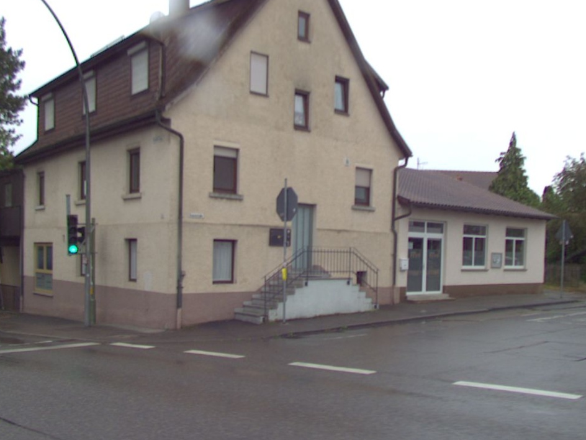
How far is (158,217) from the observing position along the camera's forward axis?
16.5 metres

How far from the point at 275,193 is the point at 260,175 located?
0.74 m

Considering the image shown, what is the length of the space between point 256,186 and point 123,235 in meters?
4.11

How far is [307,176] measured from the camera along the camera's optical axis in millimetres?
19210

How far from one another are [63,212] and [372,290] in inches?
440

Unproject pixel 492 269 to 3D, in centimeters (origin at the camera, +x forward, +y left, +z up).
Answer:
(2573, -820, -199)

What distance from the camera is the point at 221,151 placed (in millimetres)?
17302

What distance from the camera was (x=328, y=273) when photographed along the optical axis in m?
19.6

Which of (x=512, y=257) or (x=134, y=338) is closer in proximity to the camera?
(x=134, y=338)

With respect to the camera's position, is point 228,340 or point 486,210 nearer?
point 228,340

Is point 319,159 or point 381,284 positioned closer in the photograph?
point 319,159

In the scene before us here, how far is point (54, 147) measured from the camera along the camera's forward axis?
852 inches

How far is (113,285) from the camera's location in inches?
725

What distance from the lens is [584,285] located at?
3094cm

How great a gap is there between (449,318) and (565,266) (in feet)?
48.5

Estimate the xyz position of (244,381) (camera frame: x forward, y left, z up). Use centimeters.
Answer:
(1706, 136, -440)

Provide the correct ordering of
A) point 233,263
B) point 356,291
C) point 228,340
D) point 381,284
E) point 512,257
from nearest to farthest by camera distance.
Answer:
point 228,340 → point 233,263 → point 356,291 → point 381,284 → point 512,257

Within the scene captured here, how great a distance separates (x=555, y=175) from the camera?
3574 cm

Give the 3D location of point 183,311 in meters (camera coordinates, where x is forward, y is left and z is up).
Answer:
(16.15, 2.90, -2.34)

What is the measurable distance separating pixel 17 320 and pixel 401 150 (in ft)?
51.4

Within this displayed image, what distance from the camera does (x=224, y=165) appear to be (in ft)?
64.1

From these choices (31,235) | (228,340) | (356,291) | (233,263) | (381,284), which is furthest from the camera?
(31,235)

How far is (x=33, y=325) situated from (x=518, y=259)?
1970cm
